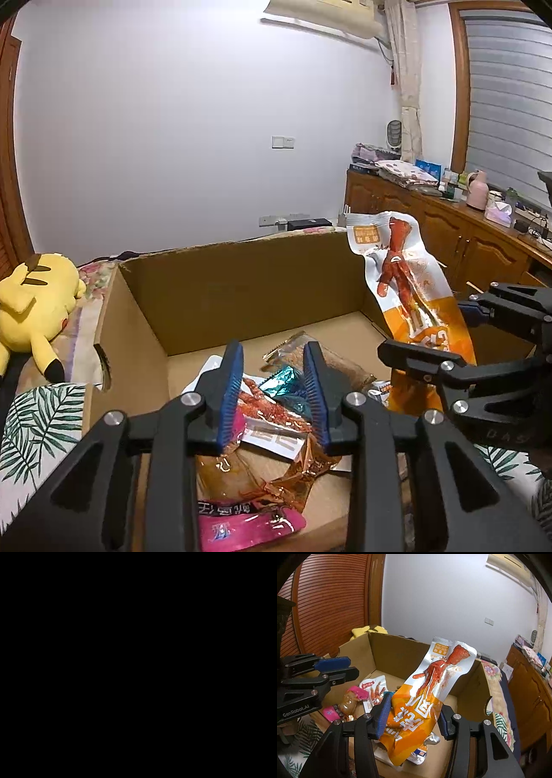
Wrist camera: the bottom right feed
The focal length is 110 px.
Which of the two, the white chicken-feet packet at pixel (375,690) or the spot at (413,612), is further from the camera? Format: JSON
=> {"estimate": "spot at (413,612)"}
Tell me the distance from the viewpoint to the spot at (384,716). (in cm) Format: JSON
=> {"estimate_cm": 8.4}
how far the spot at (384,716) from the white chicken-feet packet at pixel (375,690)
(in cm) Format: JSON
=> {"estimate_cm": 17.3}
